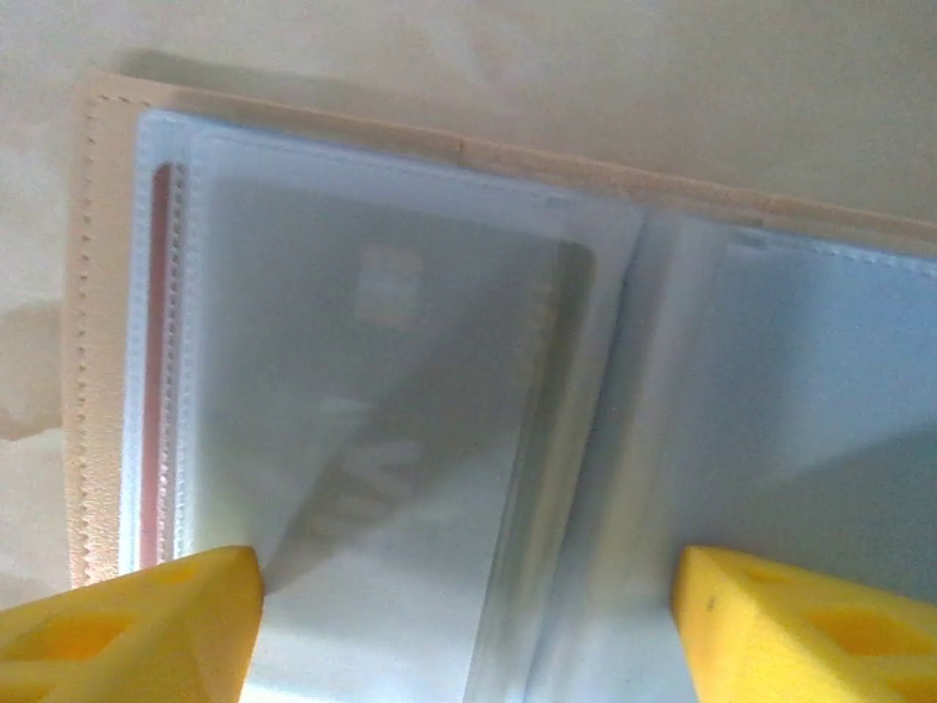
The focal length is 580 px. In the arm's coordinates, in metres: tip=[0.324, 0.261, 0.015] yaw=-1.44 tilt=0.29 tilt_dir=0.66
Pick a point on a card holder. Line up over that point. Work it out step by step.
Card holder: pixel (110, 293)
Going straight down, the gripper lands at: (472, 575)
Error right in the image ≈ -0.063 m
Error up in the image ≈ 0.045 m
Image right, in the arm's axes = (cos(yaw), sin(yaw)) = (cos(-1.44), sin(-1.44)) = (0.130, -0.991)
Image up, in the arm's axes = (-sin(yaw), cos(yaw)) = (0.991, 0.130)
Move = error right × image right + error up × image up = -0.063 × (0.130, -0.991) + 0.045 × (0.991, 0.130) = (0.036, 0.068) m
Target = tip + move = (0.324, 0.261) + (0.036, 0.068) = (0.360, 0.329) m
Length of the move = √(0.036² + 0.068²) = 0.077 m
Lined up before moving (within 0.02 m)? 0.077 ≥ 0.02, so no
